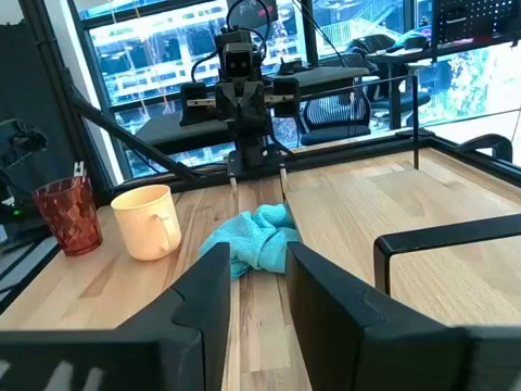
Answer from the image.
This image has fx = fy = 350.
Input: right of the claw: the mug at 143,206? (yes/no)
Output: no
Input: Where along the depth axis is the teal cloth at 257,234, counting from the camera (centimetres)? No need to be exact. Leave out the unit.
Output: 43
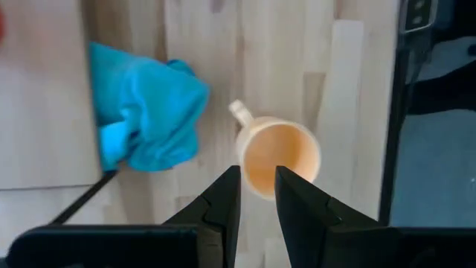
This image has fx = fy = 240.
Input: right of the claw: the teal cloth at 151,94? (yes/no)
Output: no
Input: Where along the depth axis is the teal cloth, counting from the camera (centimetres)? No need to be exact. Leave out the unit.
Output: 27
